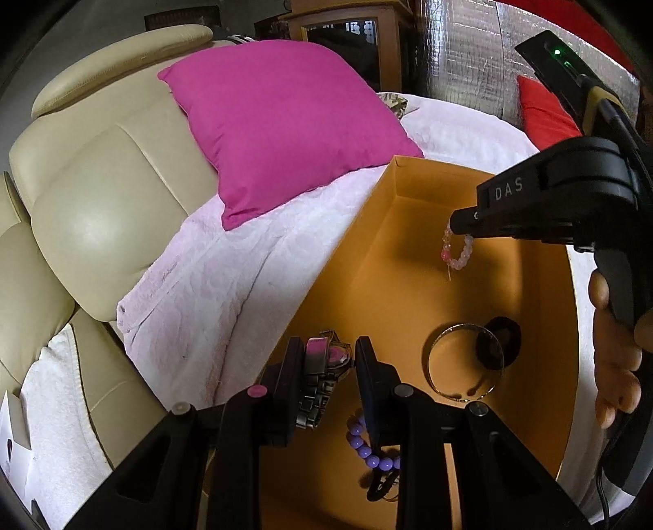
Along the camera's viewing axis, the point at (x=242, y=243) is 300 millimeters out.
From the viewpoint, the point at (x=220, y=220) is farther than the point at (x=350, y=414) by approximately 171 millimeters.
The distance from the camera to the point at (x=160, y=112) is 290 millimeters.
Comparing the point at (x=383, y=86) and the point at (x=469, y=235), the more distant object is the point at (x=383, y=86).
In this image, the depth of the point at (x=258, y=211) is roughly 331 millimeters.
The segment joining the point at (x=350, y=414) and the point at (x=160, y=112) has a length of 511 millimeters.
